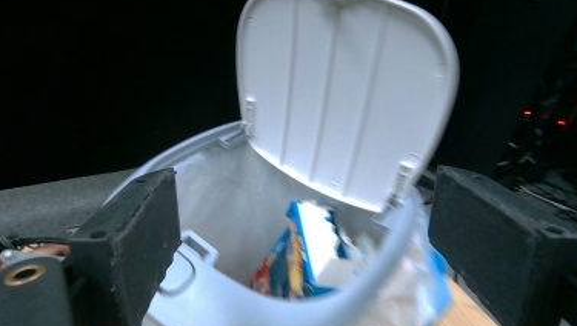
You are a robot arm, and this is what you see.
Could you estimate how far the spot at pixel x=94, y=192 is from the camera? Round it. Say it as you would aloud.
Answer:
one hundred forty centimetres
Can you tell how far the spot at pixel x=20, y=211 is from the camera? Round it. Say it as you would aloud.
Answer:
one hundred twenty-nine centimetres
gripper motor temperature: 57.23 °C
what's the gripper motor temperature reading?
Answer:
57.23 °C
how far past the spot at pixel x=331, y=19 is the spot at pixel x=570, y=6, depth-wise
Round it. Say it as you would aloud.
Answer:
ninety-three centimetres
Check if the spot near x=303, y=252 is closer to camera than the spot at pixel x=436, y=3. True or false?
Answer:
true
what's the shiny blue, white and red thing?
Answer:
it looks like a crumpled food wrapper or packet.
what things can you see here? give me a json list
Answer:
["white bin with a hinged lid", "colourful wrapper", "black gripper fingers", "grey carpet", "cables", "small red lights"]
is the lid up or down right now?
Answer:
up, wide open
